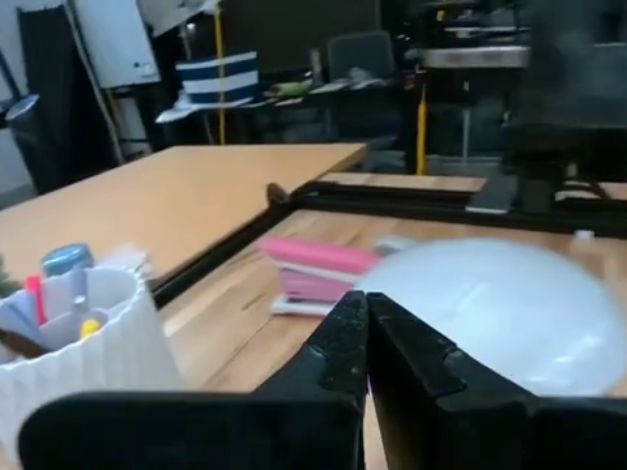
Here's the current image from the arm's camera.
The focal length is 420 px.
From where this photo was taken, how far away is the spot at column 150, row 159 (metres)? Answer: 1.294 metres
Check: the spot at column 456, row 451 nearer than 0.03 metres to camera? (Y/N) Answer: N
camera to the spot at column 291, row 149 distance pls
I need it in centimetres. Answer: 113.6 centimetres
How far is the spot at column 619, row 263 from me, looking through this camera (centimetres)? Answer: 43.7 centimetres
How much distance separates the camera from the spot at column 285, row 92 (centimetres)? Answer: 224.9 centimetres
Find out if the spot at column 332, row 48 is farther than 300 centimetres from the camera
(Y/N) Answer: N
